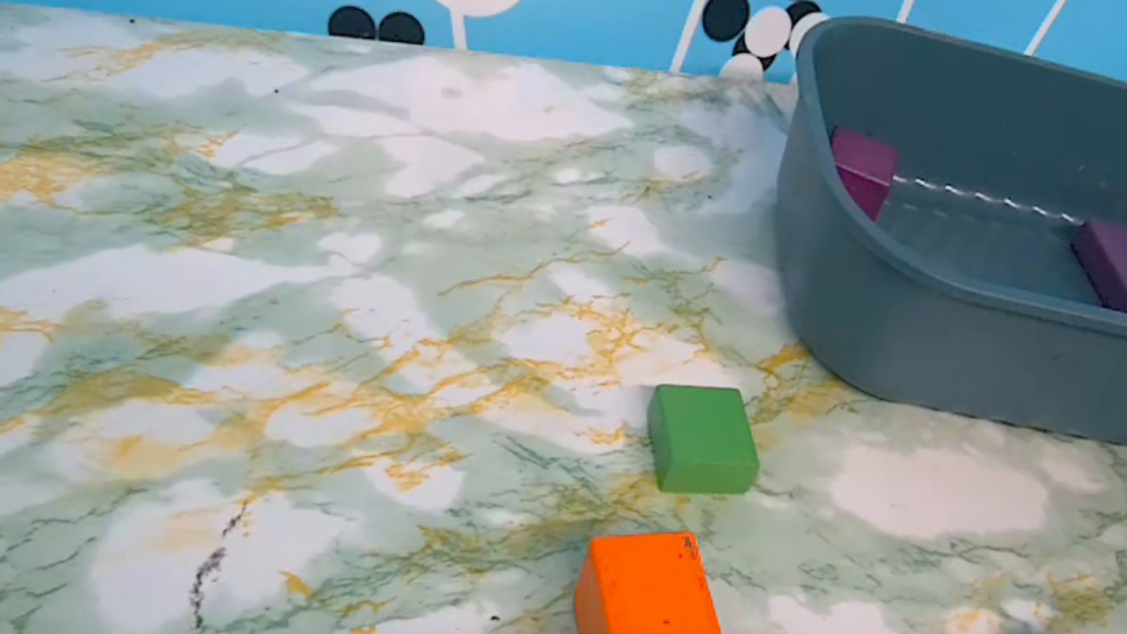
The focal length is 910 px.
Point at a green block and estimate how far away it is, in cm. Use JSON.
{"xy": [700, 425], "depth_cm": 29.2}
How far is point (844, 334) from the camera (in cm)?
31.9
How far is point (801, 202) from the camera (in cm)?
32.5
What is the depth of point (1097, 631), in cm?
30.0
